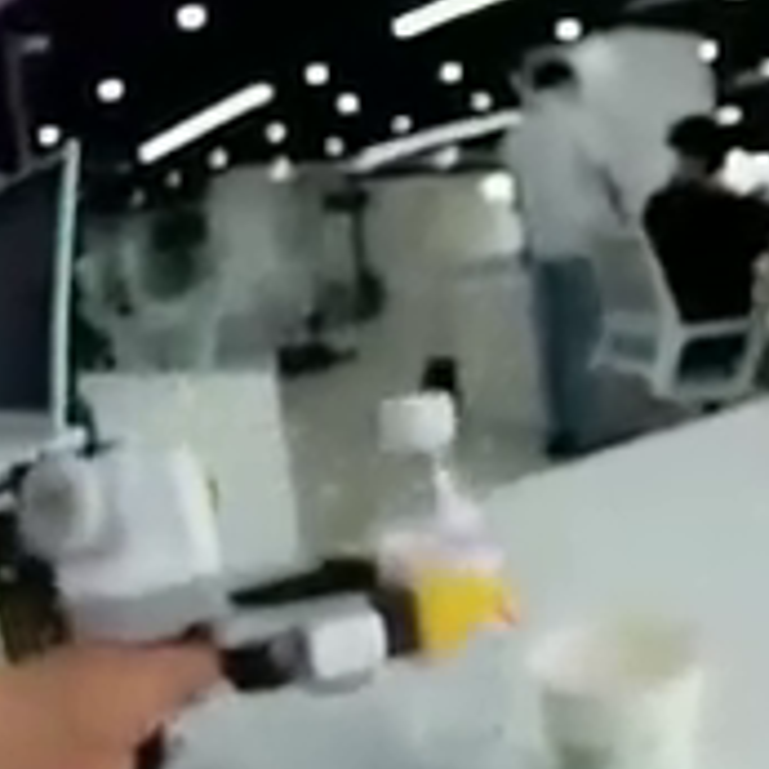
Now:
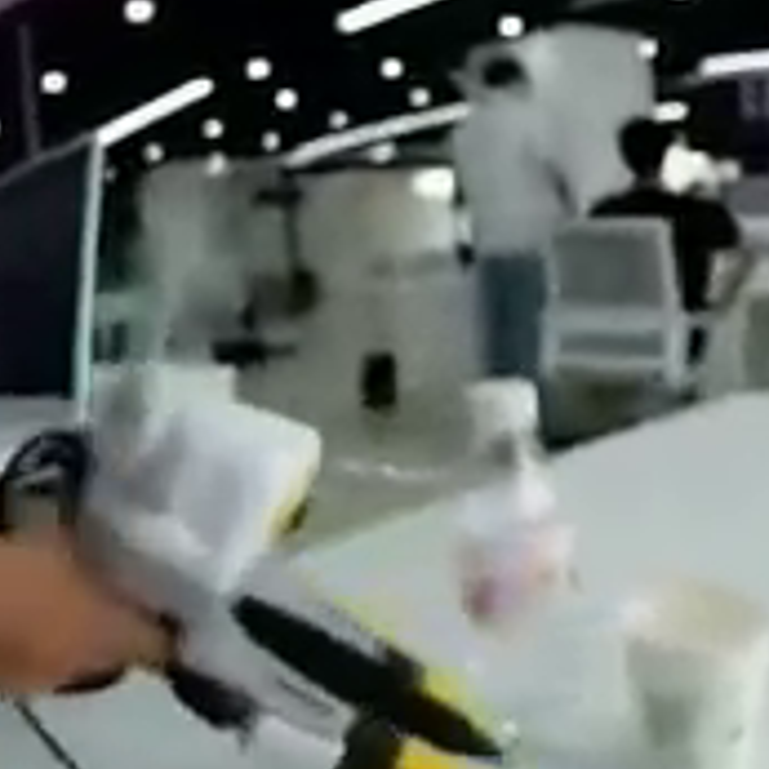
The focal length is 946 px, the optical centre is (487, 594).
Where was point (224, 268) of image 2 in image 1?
[294, 273]
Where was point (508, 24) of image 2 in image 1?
[566, 27]
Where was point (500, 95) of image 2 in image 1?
[550, 99]
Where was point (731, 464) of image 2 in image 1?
[736, 477]
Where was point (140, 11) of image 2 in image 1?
[192, 17]
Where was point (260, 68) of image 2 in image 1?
[318, 74]
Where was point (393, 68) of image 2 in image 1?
[452, 72]
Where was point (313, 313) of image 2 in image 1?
[378, 317]
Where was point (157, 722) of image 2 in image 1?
hidden
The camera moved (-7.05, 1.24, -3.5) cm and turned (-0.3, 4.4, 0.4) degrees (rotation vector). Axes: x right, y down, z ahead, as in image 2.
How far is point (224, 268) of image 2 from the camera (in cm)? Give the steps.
Match in image 1: (294, 273)
Lens distortion: too large to triangulate
Estimated depth ~ 489.1 cm
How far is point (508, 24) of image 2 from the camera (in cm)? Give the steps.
Match in image 1: (566, 27)
Lens distortion: too large to triangulate
Estimated depth ~ 472.8 cm
